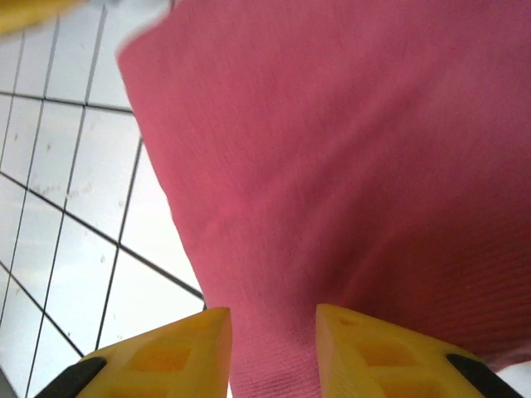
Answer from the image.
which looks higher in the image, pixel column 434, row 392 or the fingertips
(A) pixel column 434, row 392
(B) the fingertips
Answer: (B)
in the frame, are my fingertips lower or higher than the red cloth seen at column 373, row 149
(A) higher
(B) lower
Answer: (B)
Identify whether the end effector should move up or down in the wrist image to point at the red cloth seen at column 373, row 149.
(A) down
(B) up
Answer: (B)
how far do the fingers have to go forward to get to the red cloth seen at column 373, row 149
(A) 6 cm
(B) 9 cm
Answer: (A)
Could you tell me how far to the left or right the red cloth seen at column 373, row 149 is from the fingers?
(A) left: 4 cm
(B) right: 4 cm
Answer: (B)
